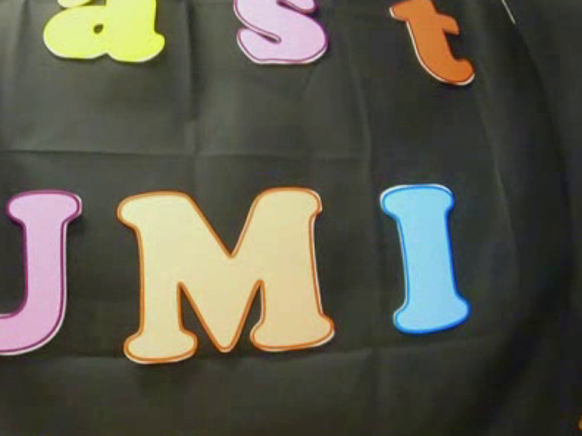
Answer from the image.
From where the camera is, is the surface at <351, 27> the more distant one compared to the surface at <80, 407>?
Yes.
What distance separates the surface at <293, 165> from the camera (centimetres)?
~78 cm.
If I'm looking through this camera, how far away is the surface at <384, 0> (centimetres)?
~92 cm.
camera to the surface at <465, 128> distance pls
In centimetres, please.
~87 cm.
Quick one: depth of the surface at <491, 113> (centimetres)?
~87 cm.
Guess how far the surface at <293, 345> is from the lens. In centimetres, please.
~72 cm.
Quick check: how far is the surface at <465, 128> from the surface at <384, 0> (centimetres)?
~35 cm.
